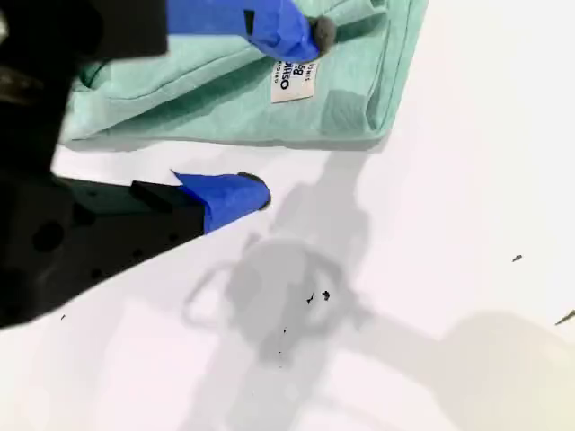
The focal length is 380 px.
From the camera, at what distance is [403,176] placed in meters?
0.129

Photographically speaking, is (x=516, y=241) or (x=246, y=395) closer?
(x=516, y=241)

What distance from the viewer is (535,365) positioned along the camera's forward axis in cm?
10.8

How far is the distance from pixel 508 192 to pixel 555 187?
0.011 m

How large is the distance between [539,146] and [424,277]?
53 mm

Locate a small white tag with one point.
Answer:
[294,80]

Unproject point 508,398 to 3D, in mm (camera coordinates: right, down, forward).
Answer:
(56, 58, 111)

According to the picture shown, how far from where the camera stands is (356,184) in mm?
138

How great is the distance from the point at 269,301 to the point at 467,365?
0.247ft

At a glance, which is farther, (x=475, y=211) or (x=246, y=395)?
(x=246, y=395)

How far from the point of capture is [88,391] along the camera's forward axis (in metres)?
0.222

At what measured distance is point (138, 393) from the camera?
0.650 ft

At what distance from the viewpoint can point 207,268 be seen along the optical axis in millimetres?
176

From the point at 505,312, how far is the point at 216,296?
11.4 centimetres

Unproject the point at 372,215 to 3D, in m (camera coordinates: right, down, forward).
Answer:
(0.023, 0.003, 0.134)

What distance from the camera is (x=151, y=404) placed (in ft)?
0.632

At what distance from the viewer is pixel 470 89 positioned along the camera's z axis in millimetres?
120
